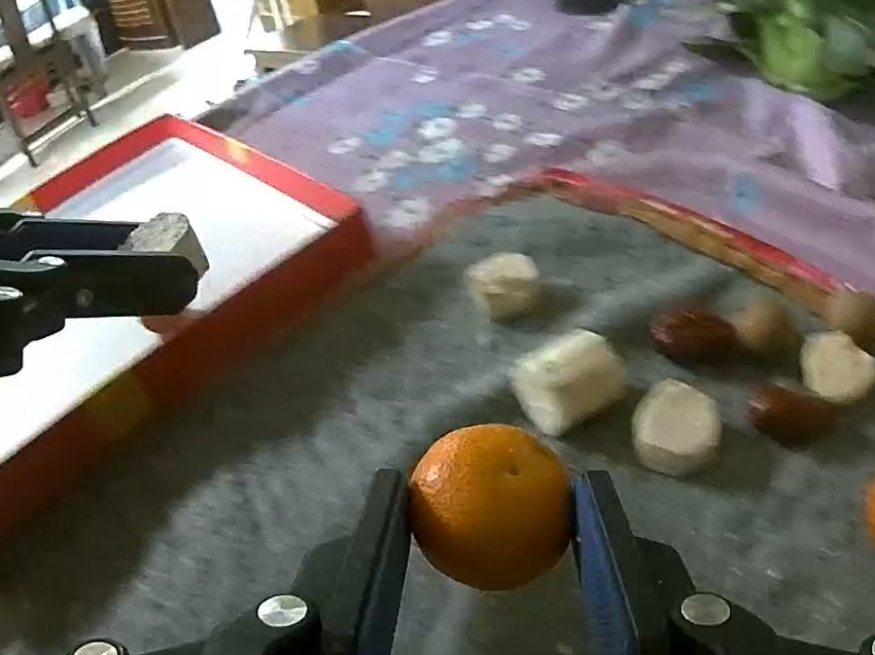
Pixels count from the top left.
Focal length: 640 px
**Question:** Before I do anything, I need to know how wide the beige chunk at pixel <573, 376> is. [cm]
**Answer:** About 3.5 cm.

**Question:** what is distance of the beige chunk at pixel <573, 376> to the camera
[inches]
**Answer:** About 7.8 in.

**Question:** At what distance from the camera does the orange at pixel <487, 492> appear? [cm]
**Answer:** About 11.3 cm.

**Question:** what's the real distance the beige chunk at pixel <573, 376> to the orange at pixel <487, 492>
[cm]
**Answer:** About 9.0 cm.

